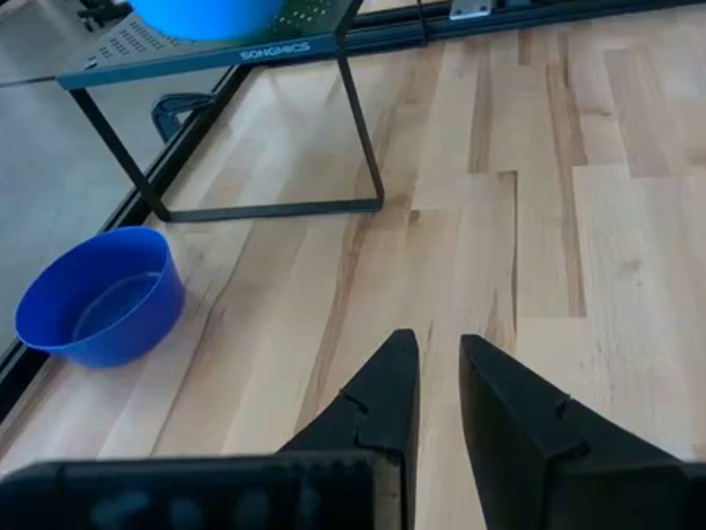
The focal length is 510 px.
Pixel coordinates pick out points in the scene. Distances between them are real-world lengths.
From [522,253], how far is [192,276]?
27.0cm

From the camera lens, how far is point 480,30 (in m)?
0.61

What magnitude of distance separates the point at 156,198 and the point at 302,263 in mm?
174

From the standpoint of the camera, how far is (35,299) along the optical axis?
410 mm

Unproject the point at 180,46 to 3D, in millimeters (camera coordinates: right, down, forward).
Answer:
(-126, -160, 383)

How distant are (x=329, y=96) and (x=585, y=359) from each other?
17.01 inches

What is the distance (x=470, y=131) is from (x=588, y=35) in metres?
0.21

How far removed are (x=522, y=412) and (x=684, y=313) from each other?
285 mm

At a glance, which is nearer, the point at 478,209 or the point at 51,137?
the point at 478,209

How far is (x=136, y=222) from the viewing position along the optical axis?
512mm

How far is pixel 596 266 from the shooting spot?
0.33 m

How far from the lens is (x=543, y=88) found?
1.632 feet

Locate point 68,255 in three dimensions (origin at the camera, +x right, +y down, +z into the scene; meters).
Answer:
(-0.229, -0.008, 0.430)

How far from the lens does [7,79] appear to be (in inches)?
148.74

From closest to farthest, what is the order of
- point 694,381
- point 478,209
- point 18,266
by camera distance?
point 694,381
point 478,209
point 18,266

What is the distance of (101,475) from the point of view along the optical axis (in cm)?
3.7

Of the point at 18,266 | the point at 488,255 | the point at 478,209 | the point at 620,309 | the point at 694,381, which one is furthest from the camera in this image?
the point at 18,266

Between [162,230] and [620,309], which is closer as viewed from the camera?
[620,309]

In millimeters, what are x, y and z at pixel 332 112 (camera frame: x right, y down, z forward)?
(-22, -170, 572)

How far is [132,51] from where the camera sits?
0.40m

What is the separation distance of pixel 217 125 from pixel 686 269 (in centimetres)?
51.6

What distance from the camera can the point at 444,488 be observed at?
0.27 metres

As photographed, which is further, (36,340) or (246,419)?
(36,340)
